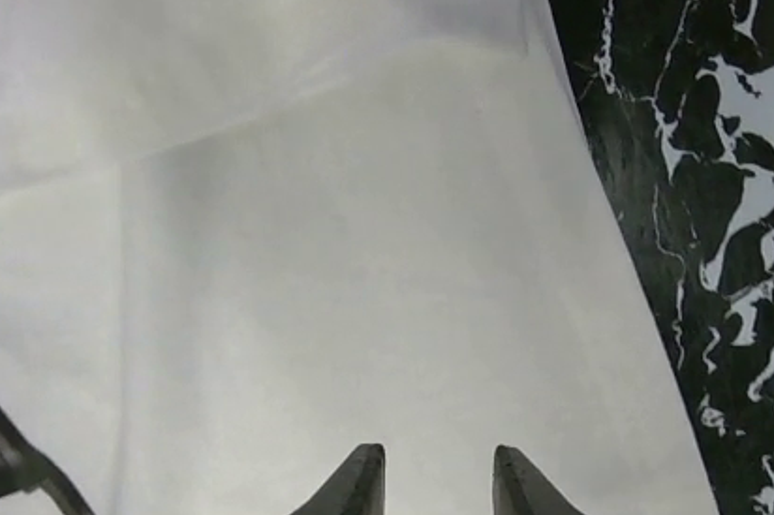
### What is the Euclidean distance from the gripper fingertips to the white cloth at (235,187)?
10.0 cm

